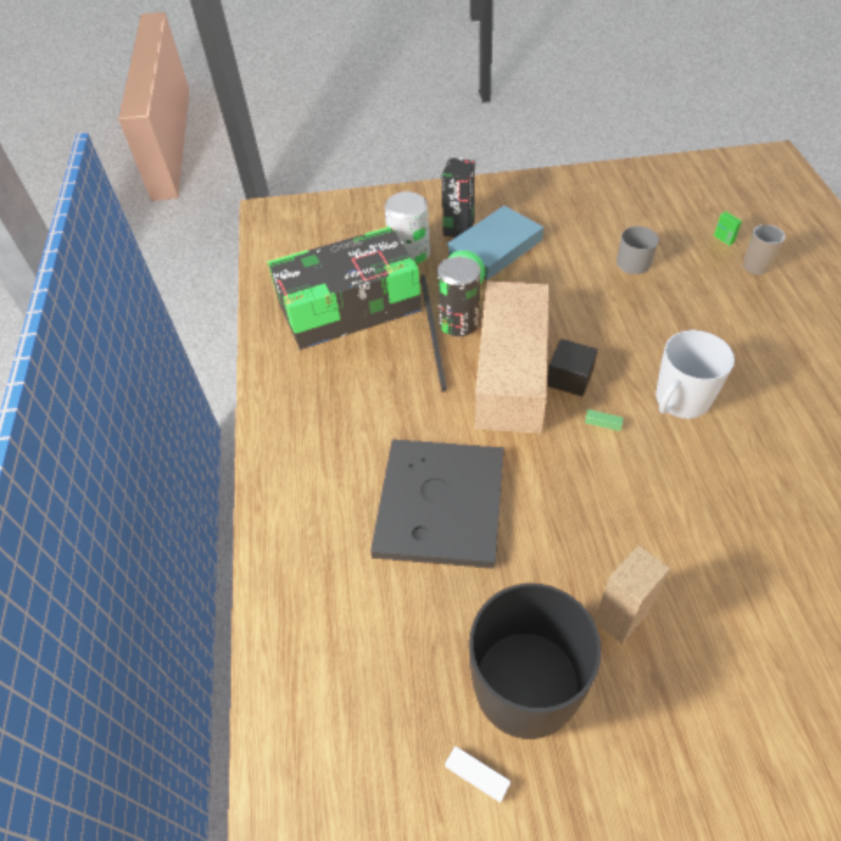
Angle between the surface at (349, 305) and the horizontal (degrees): 90°
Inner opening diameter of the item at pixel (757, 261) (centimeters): 5 centimeters
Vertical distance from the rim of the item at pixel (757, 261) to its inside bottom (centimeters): 7 centimeters
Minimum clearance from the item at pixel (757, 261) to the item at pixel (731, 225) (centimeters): 4 centimeters
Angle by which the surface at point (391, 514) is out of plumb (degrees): 90°
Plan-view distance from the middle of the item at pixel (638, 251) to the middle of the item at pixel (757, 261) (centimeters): 22 centimeters
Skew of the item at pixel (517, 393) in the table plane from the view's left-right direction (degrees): 83°
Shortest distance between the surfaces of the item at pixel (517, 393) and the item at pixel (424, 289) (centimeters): 5 centimeters
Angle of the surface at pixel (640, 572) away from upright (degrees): 90°
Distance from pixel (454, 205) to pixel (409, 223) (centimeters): 11 centimeters
